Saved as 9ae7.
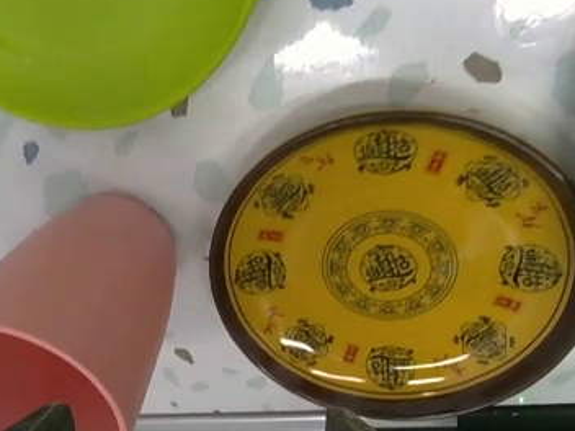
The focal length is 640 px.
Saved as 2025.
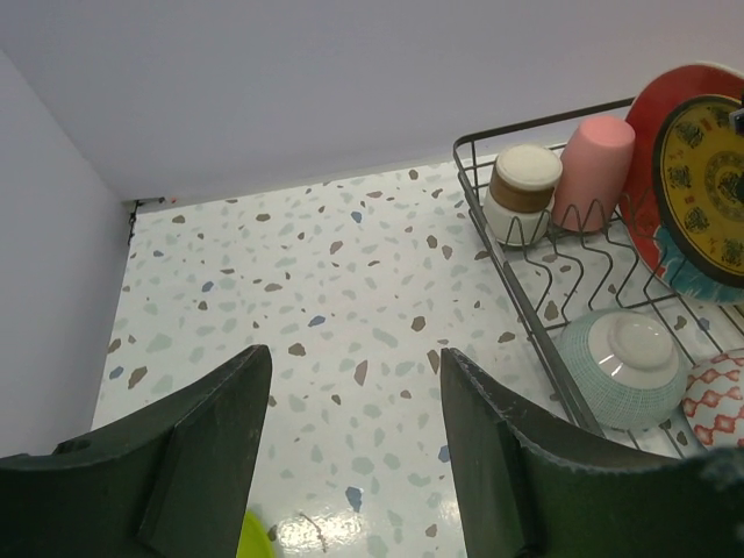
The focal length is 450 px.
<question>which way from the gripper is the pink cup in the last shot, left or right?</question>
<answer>right</answer>
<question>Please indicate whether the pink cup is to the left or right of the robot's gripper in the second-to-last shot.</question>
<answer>left</answer>
